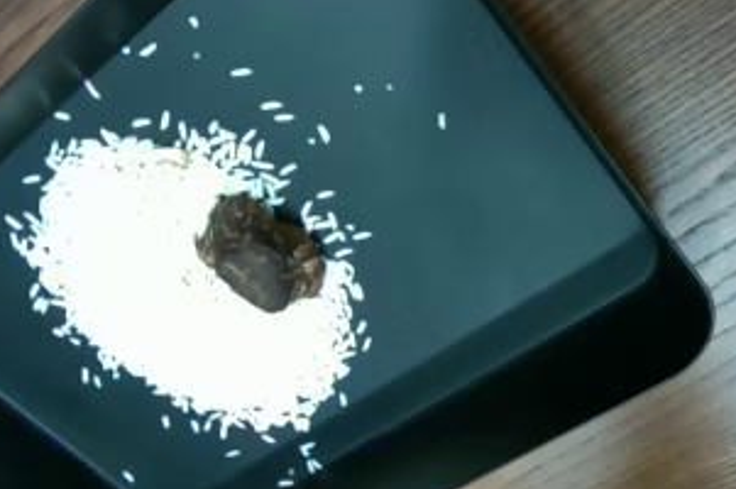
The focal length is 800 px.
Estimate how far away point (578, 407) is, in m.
0.270
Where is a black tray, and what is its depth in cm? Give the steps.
Pixel: (570, 321)
Endpoints: (32, 60), (452, 487)
Size in pixels = sqrt((452 - 32)^2 + (487 - 60)^2) = 599 px
True size ≈ 20.0 cm
Depth = focal length * true size / size in pixels = 800 * 20.0 / 599 = 26.7 cm
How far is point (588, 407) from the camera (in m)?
0.267
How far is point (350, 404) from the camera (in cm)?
31.3
